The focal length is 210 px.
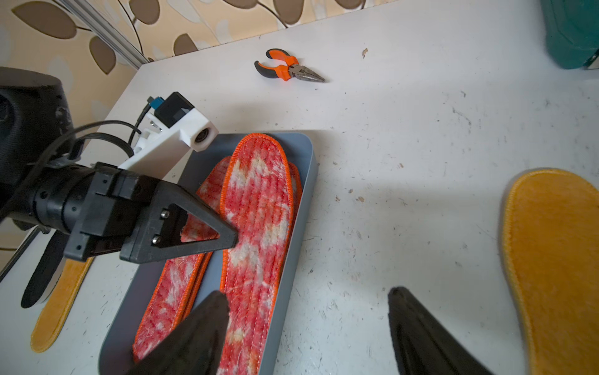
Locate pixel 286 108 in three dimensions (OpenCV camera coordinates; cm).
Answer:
(-2.7, -11.0, 33.0)

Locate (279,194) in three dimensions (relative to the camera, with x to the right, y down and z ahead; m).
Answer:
(-0.026, 0.011, 0.224)

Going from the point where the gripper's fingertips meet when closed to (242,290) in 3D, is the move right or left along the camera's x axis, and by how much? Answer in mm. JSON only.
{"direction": "left", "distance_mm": 59}

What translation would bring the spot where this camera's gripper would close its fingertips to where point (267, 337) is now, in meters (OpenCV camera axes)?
(-0.031, 0.071, 0.083)

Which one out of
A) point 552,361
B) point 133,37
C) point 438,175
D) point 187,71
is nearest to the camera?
point 552,361

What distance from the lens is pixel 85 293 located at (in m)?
0.315

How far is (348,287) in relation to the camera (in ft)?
0.654

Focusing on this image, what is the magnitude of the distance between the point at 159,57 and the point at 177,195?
2.138ft

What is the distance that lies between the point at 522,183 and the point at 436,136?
82 mm

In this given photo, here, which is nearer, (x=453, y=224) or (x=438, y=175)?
(x=453, y=224)

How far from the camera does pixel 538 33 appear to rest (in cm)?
23.8

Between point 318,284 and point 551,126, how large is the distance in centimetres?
26.2

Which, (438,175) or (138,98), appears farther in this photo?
(138,98)

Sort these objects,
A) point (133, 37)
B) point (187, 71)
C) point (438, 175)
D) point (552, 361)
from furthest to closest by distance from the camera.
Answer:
1. point (133, 37)
2. point (187, 71)
3. point (438, 175)
4. point (552, 361)

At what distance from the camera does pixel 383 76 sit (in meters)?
0.291

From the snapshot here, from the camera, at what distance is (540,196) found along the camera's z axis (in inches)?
6.88

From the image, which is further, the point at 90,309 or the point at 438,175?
the point at 90,309

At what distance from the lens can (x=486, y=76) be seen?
239 millimetres

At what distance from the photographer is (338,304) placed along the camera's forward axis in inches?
7.70

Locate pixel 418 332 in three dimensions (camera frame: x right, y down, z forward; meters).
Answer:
(0.041, 0.049, 0.075)

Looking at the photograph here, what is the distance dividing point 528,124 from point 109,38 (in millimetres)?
915

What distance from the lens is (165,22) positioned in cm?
52.2

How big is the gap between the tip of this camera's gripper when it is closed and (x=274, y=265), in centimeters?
11.4

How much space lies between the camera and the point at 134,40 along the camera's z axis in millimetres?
594

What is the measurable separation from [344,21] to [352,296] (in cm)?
41.1

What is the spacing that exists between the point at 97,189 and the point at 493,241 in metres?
0.321

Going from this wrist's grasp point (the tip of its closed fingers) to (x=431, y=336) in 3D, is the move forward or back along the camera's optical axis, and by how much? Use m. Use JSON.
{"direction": "back", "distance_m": 0.026}
